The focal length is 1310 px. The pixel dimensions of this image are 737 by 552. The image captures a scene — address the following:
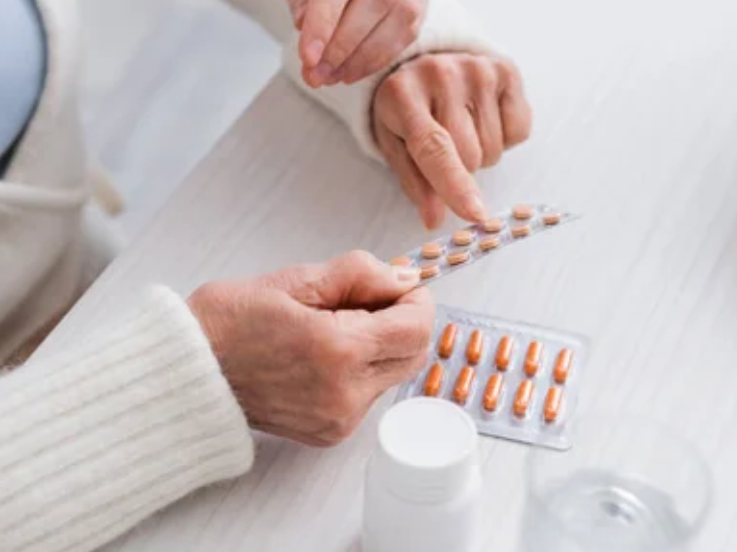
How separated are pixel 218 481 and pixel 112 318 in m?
0.12

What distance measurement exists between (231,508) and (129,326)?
102 mm

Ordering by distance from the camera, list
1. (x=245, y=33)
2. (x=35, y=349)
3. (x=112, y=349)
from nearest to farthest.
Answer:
(x=112, y=349) < (x=35, y=349) < (x=245, y=33)

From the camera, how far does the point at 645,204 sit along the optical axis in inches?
30.5

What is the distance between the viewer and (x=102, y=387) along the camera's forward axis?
0.62 meters

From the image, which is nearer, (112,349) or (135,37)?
(112,349)

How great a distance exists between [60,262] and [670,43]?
44 centimetres

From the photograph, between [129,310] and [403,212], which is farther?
[403,212]

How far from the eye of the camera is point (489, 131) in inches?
30.9

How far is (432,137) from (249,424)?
0.70 feet

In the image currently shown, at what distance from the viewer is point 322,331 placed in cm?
64

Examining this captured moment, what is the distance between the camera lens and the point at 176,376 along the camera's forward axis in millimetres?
622

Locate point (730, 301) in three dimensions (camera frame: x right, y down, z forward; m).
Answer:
(0.20, 0.01, 0.73)

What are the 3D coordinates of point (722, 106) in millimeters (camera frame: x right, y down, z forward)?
(225, -108, 830)

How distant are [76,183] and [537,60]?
1.08 feet

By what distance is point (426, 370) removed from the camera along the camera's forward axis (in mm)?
692

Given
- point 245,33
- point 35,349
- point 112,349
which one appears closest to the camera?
point 112,349

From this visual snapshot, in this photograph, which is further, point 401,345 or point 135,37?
point 135,37

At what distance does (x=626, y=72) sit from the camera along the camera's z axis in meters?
0.85

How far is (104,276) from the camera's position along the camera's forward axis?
2.43 ft

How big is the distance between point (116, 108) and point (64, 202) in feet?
2.42

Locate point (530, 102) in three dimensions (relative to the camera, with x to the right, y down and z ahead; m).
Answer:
(0.10, -0.11, 0.83)

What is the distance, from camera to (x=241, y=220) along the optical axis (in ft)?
2.53
